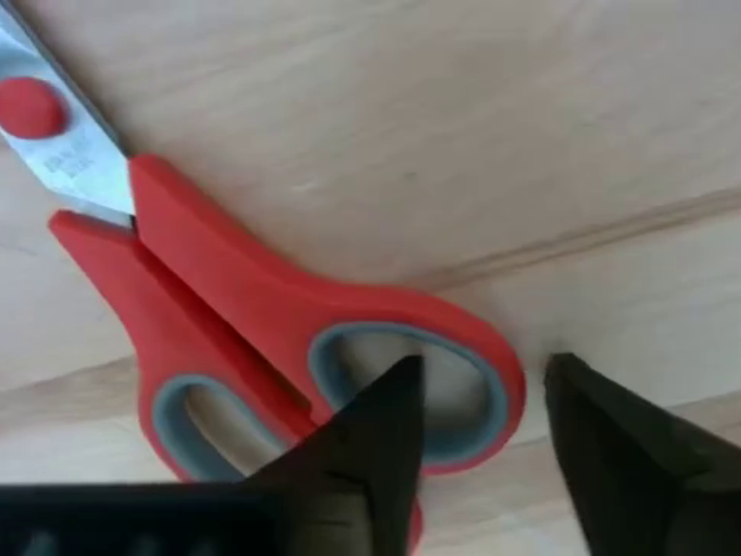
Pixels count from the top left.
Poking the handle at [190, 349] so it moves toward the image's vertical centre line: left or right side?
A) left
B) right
A)
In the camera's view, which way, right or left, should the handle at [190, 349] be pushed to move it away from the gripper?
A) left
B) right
A)
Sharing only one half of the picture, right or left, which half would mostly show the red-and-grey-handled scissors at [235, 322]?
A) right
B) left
B)
